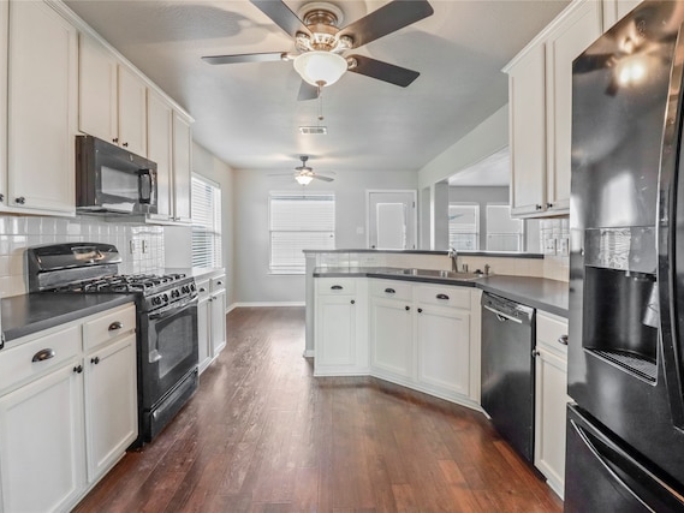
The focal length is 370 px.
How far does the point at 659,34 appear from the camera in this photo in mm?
888

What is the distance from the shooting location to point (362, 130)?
4.17 m

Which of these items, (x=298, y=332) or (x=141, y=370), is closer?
(x=141, y=370)

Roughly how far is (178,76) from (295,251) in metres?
4.07

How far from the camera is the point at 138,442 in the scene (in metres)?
2.10

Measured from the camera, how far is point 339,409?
102 inches

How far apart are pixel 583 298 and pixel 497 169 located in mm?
5669

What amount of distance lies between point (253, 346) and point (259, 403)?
4.82 ft

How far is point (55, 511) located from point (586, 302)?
2.12 meters

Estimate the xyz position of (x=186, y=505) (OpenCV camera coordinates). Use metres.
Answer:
(-0.69, 1.11, 1.66)

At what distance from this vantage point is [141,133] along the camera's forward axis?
8.96 feet

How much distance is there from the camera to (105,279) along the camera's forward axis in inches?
98.1

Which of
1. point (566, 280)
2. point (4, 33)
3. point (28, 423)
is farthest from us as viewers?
point (566, 280)

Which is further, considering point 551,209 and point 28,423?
point 551,209

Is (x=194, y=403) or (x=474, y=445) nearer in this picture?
(x=474, y=445)

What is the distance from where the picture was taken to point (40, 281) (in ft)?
6.82

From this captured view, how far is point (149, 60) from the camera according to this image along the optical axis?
2.52 metres

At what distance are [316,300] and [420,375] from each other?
101cm

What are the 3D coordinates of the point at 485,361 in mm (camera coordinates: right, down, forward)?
(903, 660, 2373)

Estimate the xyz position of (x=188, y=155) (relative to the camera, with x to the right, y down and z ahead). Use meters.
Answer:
(-1.46, -0.96, 3.55)

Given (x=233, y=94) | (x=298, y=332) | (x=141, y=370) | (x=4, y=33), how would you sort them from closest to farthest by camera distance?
(x=4, y=33)
(x=141, y=370)
(x=233, y=94)
(x=298, y=332)

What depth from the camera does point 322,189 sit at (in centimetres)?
657

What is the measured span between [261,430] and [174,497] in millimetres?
659
